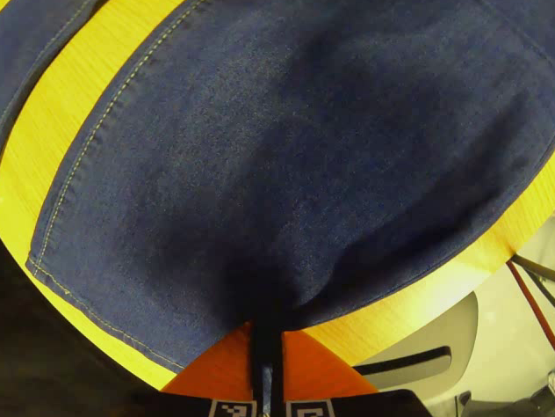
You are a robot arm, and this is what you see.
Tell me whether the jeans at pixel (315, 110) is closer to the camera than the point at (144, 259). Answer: Yes.
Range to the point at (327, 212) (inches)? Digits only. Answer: 4.3
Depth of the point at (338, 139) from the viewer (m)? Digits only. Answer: 0.101
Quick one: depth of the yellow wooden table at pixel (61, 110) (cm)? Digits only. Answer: 10.7
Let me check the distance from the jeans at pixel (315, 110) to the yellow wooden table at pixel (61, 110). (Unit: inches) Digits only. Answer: 5.1
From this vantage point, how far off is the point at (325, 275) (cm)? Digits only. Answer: 11.5
